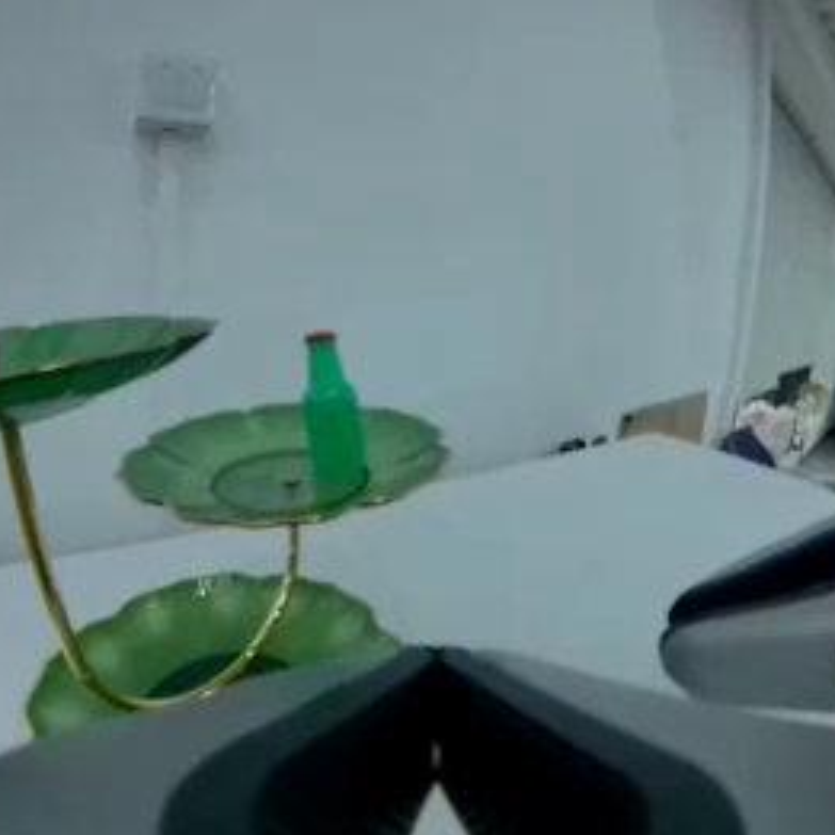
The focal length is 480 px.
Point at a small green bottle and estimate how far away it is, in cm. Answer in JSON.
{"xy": [337, 459], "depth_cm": 29.9}
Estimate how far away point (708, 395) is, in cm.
160.3
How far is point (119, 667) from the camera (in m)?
0.286
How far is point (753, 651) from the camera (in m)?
0.117
